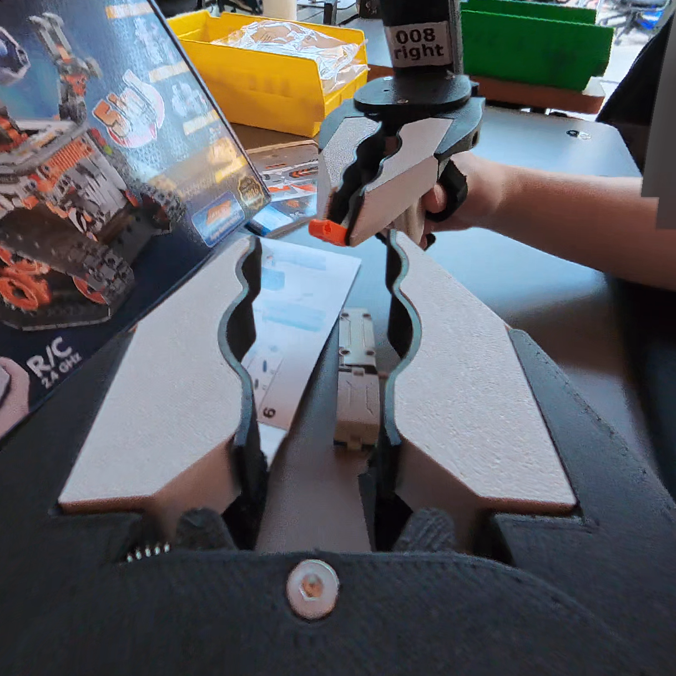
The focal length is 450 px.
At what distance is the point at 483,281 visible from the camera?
389mm

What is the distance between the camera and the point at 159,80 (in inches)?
12.07

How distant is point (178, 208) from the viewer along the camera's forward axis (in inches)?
12.18

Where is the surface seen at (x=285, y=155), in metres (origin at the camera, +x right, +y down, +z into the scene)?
(-0.065, -0.231, 0.529)

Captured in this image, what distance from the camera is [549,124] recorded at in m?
0.674

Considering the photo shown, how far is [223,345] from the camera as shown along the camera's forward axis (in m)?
0.090

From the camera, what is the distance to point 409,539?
0.206 feet

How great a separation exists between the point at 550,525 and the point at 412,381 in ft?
0.097

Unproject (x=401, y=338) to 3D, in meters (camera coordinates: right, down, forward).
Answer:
(0.015, -0.001, 0.107)

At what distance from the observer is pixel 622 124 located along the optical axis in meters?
0.975

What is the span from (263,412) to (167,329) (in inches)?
7.31

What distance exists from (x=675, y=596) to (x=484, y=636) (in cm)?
2.6

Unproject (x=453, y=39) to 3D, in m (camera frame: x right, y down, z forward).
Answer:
(0.070, -0.181, 0.249)

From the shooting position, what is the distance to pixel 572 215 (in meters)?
0.336

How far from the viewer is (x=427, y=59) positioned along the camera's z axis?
0.871 ft
